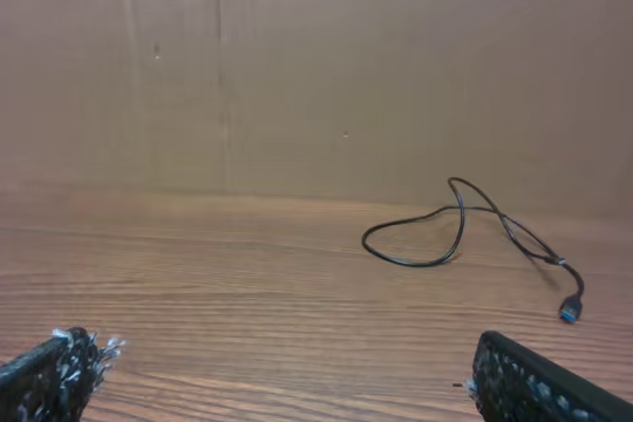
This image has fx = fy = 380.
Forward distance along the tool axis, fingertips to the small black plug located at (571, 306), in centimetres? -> 24.1 cm
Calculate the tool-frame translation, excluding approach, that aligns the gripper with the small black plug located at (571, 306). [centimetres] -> right by 28.7 cm and down by 18.1 cm
